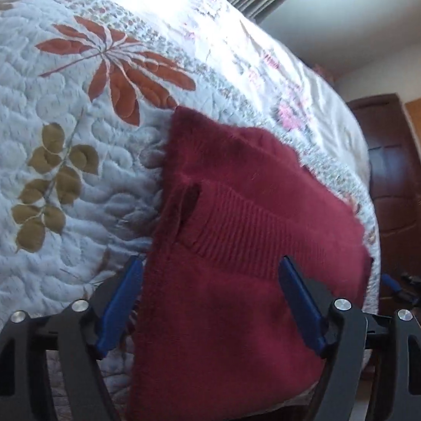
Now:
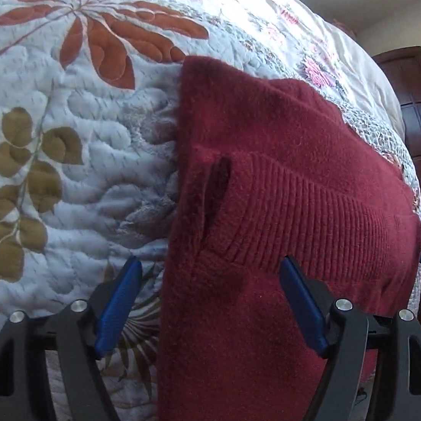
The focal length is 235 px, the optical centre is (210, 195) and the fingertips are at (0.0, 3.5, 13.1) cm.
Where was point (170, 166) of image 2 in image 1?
[157, 186]
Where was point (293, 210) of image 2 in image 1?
[242, 226]
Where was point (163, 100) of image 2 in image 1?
[157, 137]
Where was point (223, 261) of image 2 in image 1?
[189, 252]
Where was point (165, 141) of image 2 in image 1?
[155, 167]
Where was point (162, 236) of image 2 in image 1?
[146, 234]
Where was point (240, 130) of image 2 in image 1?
[209, 165]
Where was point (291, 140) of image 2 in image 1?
[246, 175]
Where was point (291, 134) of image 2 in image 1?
[247, 171]
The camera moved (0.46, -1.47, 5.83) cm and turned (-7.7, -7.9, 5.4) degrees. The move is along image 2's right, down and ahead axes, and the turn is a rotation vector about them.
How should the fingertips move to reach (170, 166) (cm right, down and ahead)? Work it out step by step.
In image 1: (157, 186)
Lens distortion: too large to triangulate
Estimated depth ~ 14.4 cm
Right of the camera = (x - centre x) * depth / focal length = (170 - 210) * 14.4 / 235 = -2.5 cm
Down from the camera = (y - centre y) * depth / focal length = (166 - 195) * 14.4 / 235 = -1.8 cm
From the fingertips = (right, down, depth) - fingertips = (-2.5, -1.8, 14.4) - (0.0, 3.5, 13.1) = (-2.5, -5.3, 1.3) cm
If I closed now, would that point be between the fingertips? no
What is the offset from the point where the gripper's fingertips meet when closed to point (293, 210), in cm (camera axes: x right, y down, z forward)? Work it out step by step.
In image 1: (242, 226)
Lens distortion: too large to triangulate
Estimated depth ~ 13.7 cm
Right of the camera ~ 5.0 cm
Down from the camera ~ 0.9 cm
From the fingertips = (right, down, depth) - fingertips = (5.0, 0.9, 13.7) - (0.0, 3.5, 13.1) = (5.0, -2.6, 0.6) cm
If I closed now, would that point be between the fingertips? no
